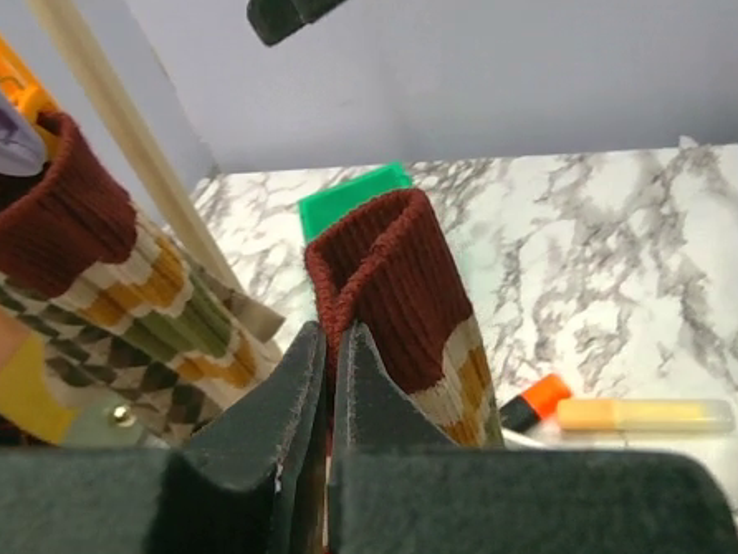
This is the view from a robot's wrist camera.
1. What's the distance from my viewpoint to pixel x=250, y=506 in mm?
About 44 millimetres.
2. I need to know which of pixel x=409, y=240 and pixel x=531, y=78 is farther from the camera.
Pixel x=531, y=78.
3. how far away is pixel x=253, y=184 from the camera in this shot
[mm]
About 939 millimetres.
